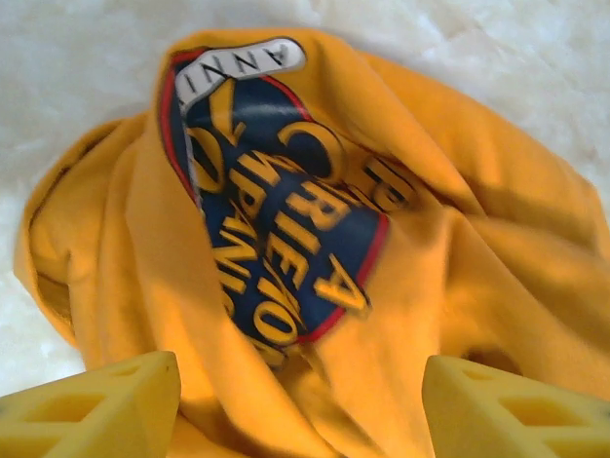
Input: How far does the crumpled t-shirt at (461,241) sit from the surface at (110,303)? In centimetres, please.
Output: The actual distance between the surface at (110,303) and the crumpled t-shirt at (461,241) is close to 14.8 cm.
Input: I need to know which is nearer the camera, the surface at (439,307) or the dark emblem at (277,211).
Output: Between the surface at (439,307) and the dark emblem at (277,211), the one closer to the camera is the surface at (439,307).
Input: How far is the dark emblem at (277,211) away from the surface at (439,307)? In centimetres, please.
Output: distance from the dark emblem at (277,211) to the surface at (439,307) is roughly 7.7 cm
Input: Please tell me the depth of the crumpled t-shirt at (461,241) as seen from the camera. In centimetres, please.
Output: From the viewpoint of this photo, the crumpled t-shirt at (461,241) is 15.4 cm away.
